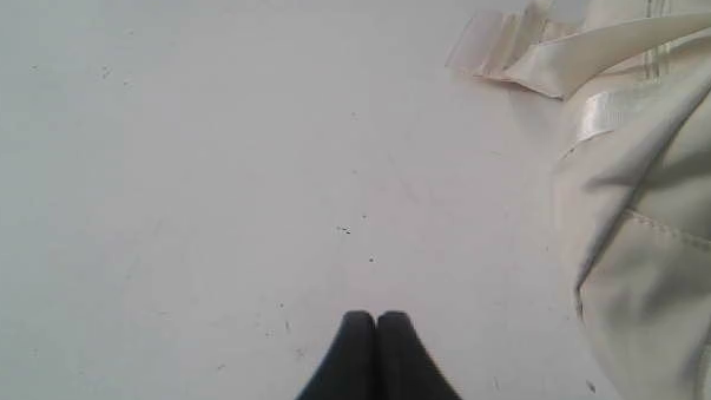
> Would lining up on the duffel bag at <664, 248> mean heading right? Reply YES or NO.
YES.
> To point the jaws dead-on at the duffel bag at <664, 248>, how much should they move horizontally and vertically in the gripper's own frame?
Right: 0.113 metres and down: 0.026 metres.
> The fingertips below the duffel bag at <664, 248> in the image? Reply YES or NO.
YES.
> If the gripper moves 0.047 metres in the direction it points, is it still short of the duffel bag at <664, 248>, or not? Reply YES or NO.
YES.
